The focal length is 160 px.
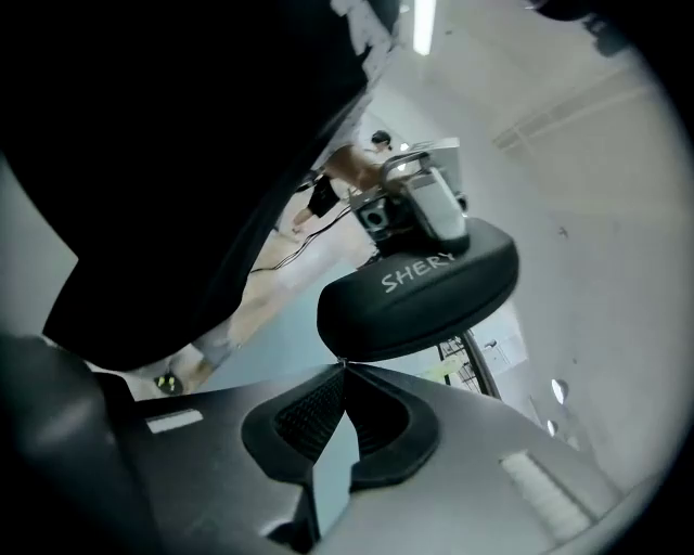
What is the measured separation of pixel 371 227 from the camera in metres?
0.192

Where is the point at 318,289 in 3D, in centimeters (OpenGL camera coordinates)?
(-9.1, -2.5, -51.5)

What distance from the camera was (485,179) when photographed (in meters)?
2.117

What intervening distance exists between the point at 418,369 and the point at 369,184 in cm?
78.6

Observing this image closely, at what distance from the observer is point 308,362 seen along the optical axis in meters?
0.345

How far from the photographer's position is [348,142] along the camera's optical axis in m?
0.239

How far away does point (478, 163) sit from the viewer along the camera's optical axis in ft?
6.699

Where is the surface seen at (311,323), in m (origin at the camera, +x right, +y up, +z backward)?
(-0.093, -0.109, -0.419)

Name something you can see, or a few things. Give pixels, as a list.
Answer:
- case (419,293)

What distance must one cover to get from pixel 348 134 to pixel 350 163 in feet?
0.202

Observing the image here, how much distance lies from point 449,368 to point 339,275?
1.905ft

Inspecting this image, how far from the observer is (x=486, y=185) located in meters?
2.161

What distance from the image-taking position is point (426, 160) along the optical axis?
135 mm

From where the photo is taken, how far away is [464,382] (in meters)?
4.009
